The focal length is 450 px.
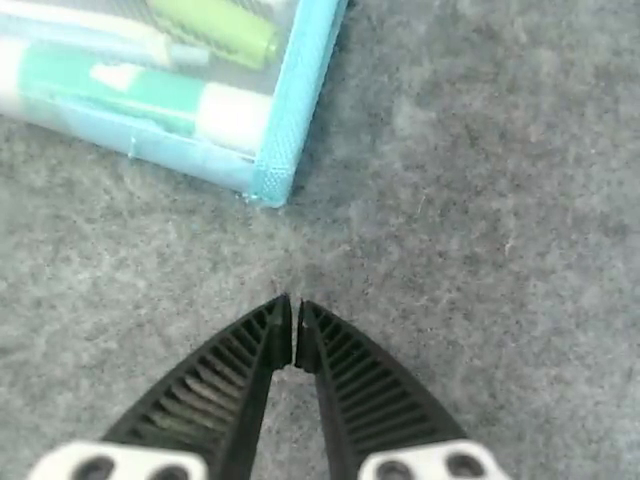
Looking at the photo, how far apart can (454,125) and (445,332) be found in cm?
6.7

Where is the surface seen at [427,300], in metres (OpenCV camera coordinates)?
(0.030, 0.019, 0.140)

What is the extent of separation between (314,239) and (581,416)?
0.100 metres

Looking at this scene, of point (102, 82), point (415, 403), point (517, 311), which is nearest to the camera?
point (415, 403)

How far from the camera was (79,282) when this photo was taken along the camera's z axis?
134mm

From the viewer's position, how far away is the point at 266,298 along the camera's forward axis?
5.41 inches

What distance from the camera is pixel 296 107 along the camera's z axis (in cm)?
12.2

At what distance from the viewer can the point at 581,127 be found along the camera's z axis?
151 millimetres

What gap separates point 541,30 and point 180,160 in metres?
0.127

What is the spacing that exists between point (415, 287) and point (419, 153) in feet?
0.142

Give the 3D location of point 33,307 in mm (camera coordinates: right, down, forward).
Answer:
(-87, 20, 132)

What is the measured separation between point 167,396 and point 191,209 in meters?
0.064

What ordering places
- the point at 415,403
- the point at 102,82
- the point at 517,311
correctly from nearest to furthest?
the point at 415,403, the point at 102,82, the point at 517,311

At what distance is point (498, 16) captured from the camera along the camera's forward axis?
0.153 meters

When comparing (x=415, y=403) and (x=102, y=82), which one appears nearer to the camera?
(x=415, y=403)

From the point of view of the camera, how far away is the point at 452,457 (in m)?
0.075

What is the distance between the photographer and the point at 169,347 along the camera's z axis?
0.134m

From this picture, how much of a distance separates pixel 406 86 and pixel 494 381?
0.098 meters

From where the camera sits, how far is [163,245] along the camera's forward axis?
0.449ft

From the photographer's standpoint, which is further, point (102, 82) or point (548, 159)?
point (548, 159)

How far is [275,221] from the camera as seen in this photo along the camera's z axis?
140mm

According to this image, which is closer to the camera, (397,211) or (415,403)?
(415,403)

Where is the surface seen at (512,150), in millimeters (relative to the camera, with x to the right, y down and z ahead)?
(60, -30, 148)
